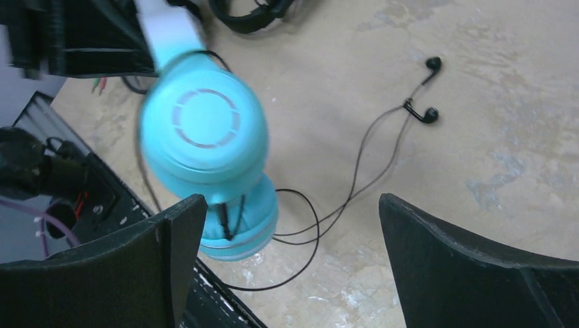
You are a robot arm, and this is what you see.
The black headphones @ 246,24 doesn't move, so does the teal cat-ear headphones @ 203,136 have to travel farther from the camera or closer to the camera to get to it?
Farther
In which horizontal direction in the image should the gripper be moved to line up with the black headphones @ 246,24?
Left
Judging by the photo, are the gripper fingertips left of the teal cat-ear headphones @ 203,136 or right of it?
Right
